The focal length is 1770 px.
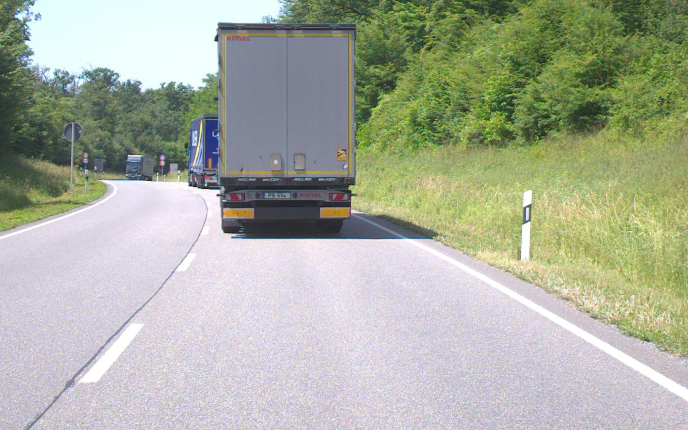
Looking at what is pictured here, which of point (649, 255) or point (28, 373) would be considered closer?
point (28, 373)

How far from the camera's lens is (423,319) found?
1663cm

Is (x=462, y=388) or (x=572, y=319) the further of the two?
(x=572, y=319)

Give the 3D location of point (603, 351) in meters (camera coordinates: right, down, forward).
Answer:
(2.05, 1.07, 14.03)

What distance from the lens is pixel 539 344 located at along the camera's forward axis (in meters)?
14.5

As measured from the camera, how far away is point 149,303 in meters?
18.3

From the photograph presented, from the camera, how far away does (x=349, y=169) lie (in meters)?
32.0

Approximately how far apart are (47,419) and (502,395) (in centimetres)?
295

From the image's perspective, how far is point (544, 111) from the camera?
6490cm

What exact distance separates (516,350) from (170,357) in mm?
2766

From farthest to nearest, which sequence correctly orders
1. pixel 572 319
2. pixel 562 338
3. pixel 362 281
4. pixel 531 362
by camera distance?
pixel 362 281
pixel 572 319
pixel 562 338
pixel 531 362

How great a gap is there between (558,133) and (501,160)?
335 centimetres

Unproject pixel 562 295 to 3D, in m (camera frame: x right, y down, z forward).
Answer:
(2.42, 0.88, 19.63)

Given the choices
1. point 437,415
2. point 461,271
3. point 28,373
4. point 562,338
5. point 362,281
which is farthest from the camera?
point 461,271

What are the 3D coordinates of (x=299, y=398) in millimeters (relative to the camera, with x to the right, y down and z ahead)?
(-282, 1157, 11247)

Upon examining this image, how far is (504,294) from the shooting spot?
64.7 ft

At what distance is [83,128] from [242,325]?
5580 cm

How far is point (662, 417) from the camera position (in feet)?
34.5

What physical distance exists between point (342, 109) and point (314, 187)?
380 centimetres

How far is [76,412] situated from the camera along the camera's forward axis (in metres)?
10.6

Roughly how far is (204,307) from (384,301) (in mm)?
2078

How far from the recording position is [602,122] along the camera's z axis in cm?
6099

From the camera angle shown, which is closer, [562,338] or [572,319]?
[562,338]
